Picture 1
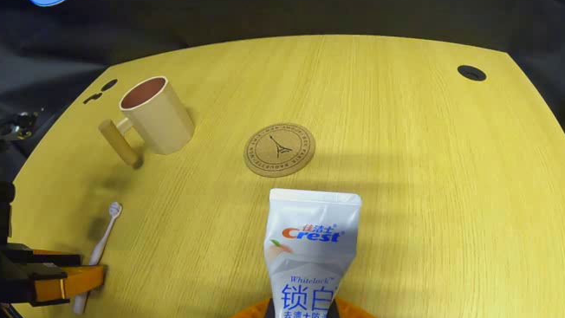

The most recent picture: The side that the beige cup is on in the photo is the left.
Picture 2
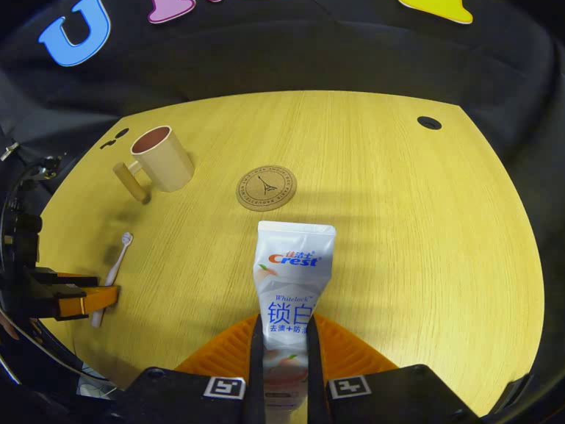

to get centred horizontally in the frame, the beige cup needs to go right.
